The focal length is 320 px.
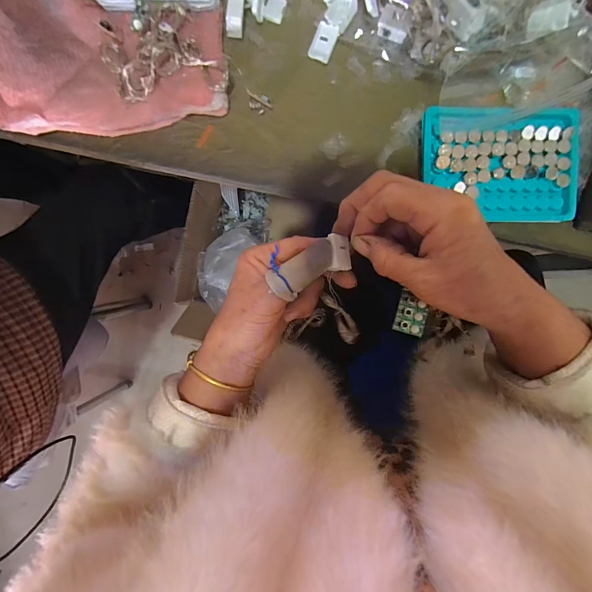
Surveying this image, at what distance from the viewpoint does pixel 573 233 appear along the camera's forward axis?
0.30 m

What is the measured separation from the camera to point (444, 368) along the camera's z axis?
0.30m

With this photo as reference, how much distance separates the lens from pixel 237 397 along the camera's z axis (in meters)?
0.26

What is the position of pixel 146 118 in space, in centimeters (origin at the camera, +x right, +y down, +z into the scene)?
(-12.7, -15.1, 26.9)

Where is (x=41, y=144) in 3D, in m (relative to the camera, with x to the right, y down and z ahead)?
(-0.226, -0.134, 0.282)

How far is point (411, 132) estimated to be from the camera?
28.8 cm

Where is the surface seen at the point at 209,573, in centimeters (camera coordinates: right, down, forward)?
(-3.8, 12.3, 14.0)

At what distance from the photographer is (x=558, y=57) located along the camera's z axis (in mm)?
279

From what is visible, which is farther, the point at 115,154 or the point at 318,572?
the point at 115,154

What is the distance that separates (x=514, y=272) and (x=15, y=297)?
555 millimetres

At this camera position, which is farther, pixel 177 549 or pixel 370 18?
pixel 370 18

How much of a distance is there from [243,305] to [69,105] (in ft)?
0.73

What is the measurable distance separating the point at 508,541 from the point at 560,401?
0.304 ft

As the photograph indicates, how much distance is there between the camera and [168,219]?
0.63 meters

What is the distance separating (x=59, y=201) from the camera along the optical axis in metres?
0.50

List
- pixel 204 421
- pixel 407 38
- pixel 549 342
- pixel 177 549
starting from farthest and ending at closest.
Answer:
pixel 407 38 → pixel 204 421 → pixel 549 342 → pixel 177 549

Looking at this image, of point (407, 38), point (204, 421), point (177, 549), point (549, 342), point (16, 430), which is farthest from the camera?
point (16, 430)

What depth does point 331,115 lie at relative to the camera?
0.29 meters

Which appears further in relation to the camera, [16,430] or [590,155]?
[16,430]

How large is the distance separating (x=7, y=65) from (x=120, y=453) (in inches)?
12.55

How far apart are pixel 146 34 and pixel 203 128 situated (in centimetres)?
7.5

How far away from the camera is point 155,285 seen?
1.00 metres

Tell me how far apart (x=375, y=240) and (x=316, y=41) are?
0.20 metres
